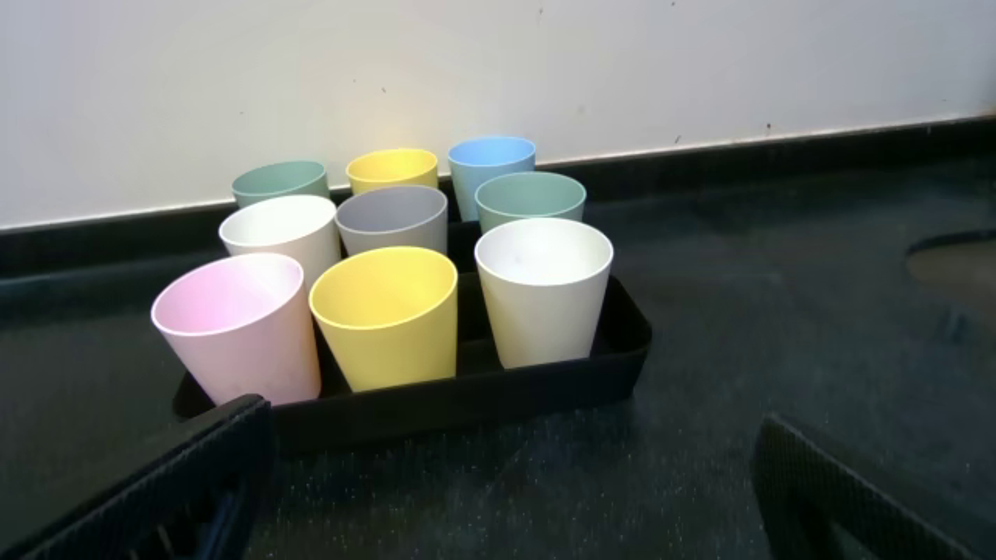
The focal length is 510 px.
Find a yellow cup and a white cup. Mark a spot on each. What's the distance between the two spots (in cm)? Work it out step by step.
Yellow cup: at (382, 301), depth ≈ 28.7 cm
White cup: at (545, 255), depth ≈ 31.1 cm
Difference across the image ≈ 9.9 cm
Depth difference = 31.1 - 28.7 = 2.4 cm
Distance = √(difference across the image² + depth difference²) = √(9.9² + 2.4²) = 10.2 cm
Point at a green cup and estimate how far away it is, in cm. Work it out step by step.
Position in the image: (534, 193)
Edge pixels: (476, 205), (585, 192)
Size in the image = √((585 - 476)² + (205 - 192)²) = 110 px
Real size ≈ 7.5 cm
Distance = focal length · real size / size in the image = 510 · 7.5 / 110 = 34.8 cm
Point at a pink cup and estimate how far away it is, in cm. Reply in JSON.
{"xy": [229, 311], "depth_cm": 28.2}
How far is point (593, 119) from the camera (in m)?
0.492
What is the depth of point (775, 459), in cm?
8.3
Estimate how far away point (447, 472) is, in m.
0.262
